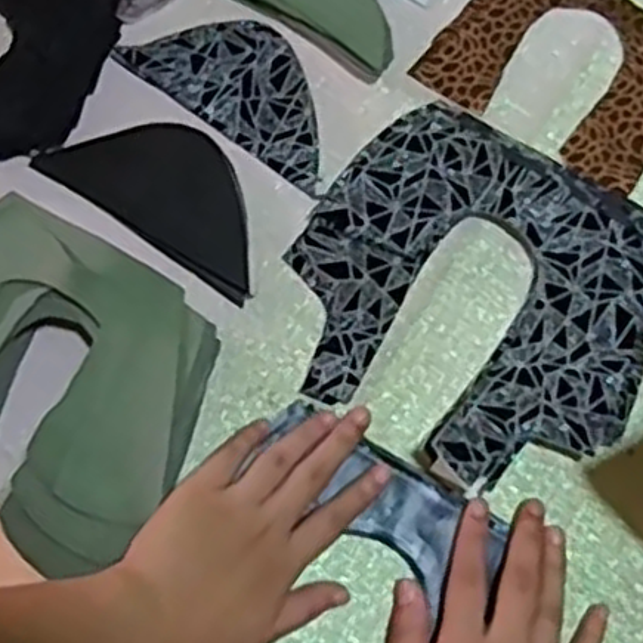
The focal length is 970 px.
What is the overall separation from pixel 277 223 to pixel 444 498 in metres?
0.176

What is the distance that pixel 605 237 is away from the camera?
0.544 m

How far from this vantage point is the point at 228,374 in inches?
21.03

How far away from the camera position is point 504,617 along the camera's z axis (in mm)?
488

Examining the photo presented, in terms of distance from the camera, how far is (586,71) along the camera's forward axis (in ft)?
1.919

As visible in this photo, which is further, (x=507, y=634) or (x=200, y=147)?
(x=200, y=147)

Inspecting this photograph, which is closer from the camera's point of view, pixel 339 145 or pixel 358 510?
pixel 358 510

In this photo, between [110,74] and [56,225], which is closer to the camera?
[56,225]

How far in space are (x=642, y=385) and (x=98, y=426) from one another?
0.288m

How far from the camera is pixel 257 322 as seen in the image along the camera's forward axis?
21.35 inches

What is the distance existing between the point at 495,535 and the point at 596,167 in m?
0.222

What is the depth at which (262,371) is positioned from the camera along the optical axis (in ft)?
1.757

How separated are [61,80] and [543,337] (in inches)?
12.36

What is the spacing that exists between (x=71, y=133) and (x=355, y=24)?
183 millimetres

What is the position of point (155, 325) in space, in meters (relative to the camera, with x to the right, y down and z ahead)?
(-0.086, 0.002, 0.503)

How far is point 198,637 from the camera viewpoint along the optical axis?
45.2cm

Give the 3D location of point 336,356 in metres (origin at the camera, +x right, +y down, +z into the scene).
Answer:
(0.008, 0.019, 0.537)

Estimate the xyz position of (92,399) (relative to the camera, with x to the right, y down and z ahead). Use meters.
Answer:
(-0.115, 0.039, 0.488)

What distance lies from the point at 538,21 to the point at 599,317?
0.634 feet

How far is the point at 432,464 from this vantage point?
0.518 metres

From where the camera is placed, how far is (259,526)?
0.480 m
